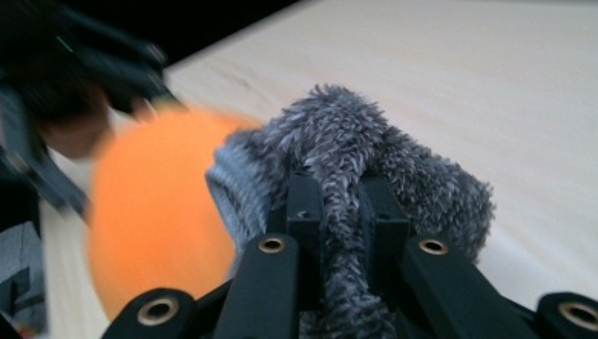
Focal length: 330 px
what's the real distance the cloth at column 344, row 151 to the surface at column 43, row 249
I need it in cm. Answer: around 30.9 cm
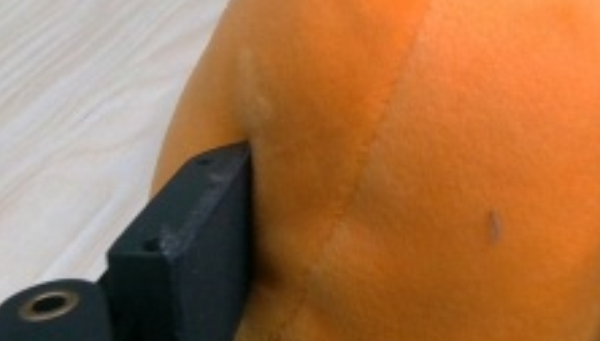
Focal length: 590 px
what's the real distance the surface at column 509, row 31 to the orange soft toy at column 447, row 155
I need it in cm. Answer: around 1.8 cm
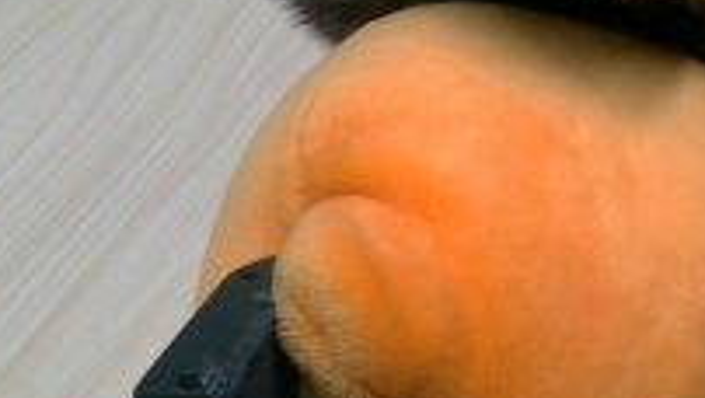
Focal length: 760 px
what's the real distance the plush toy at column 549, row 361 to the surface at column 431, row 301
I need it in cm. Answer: around 1.4 cm
